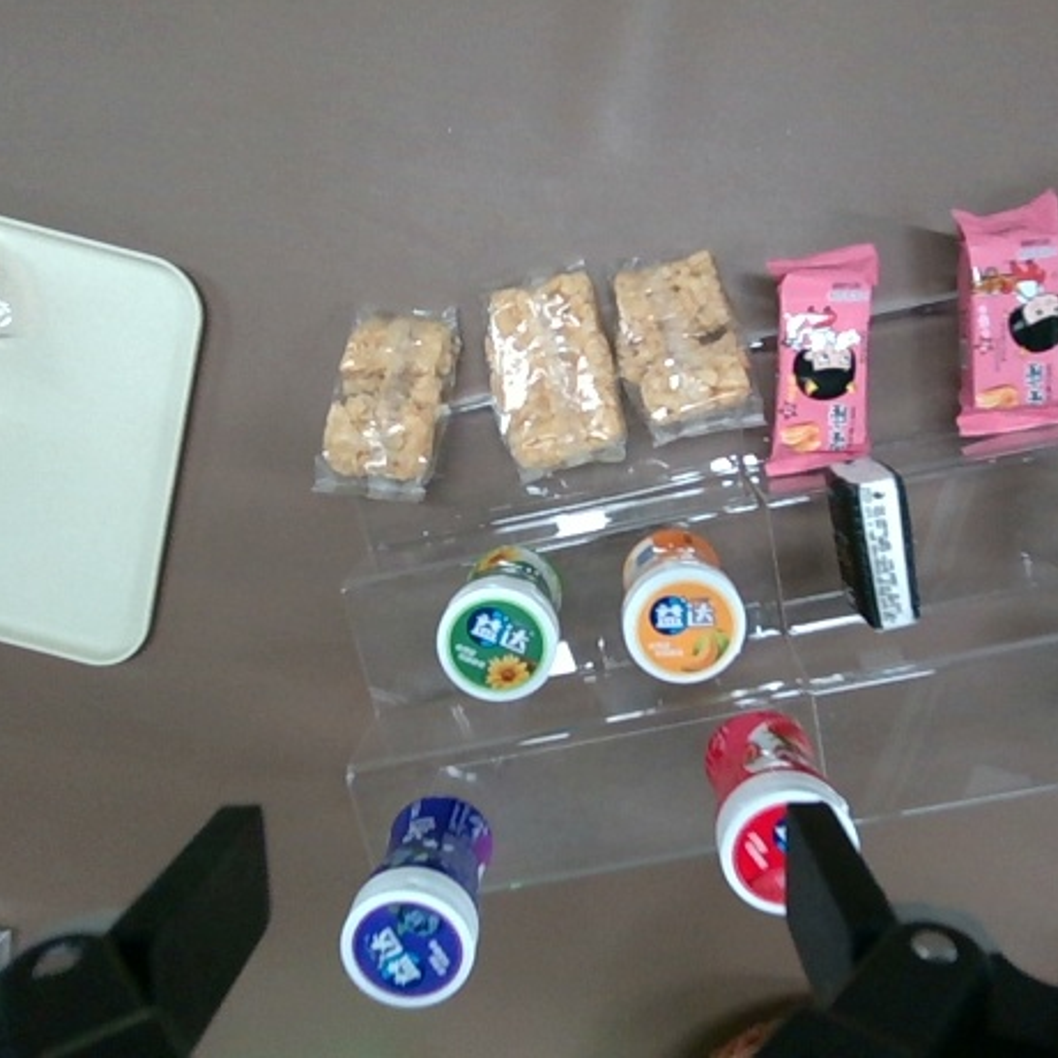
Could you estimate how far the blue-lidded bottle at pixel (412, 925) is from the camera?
About 35.7 cm.
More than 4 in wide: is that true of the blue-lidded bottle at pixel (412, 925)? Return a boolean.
False
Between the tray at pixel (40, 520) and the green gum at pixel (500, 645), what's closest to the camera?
The green gum, I think.
